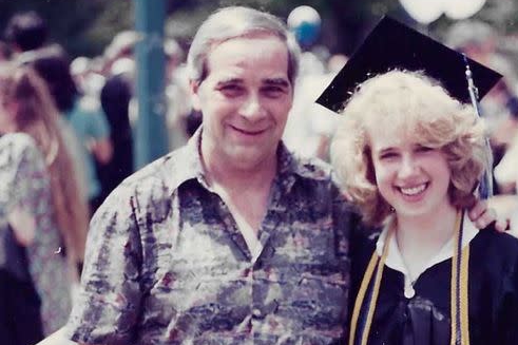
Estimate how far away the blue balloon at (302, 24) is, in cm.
943.8
